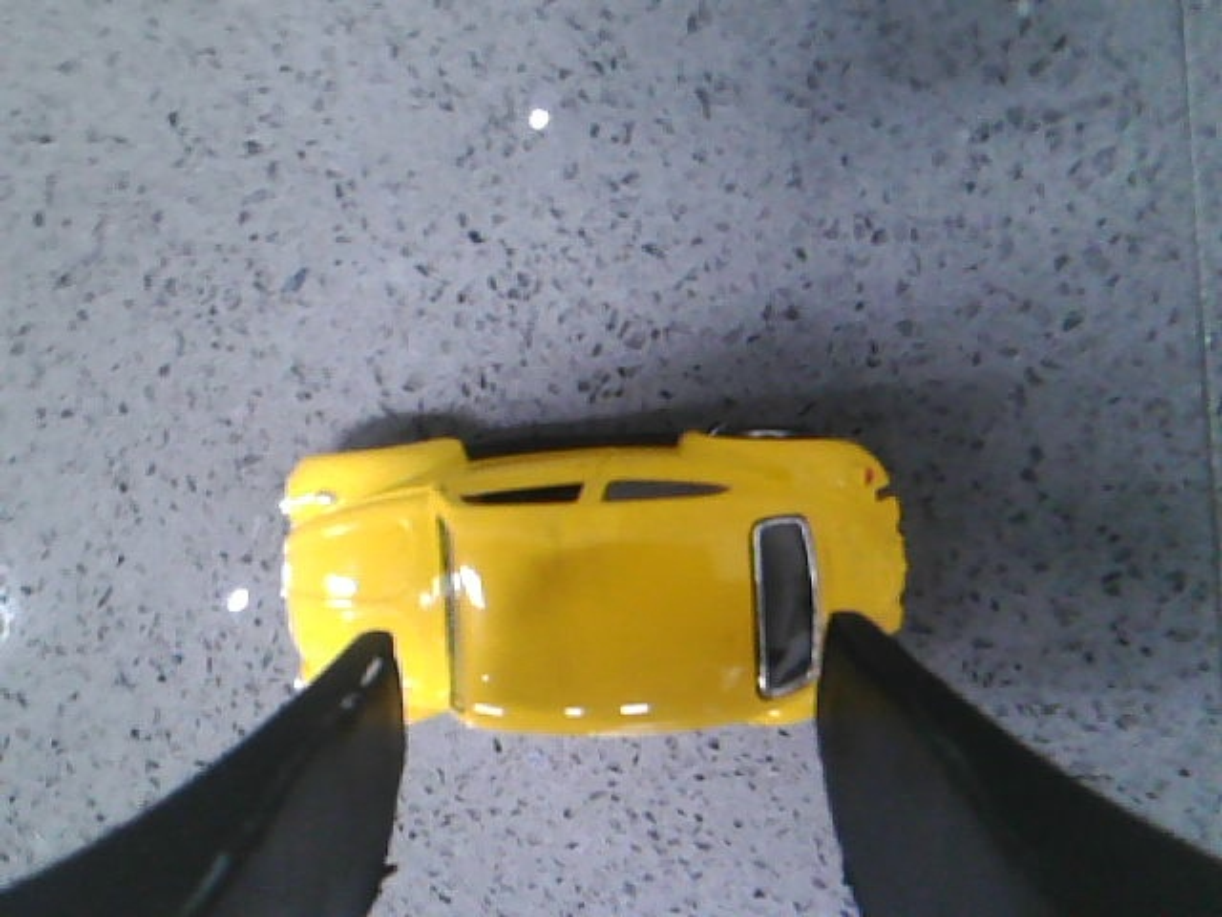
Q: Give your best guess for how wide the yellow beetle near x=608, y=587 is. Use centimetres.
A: Approximately 4.5 centimetres.
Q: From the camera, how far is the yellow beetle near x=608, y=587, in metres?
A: Approximately 0.136 metres.
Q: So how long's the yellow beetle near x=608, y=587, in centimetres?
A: Approximately 10.2 centimetres.
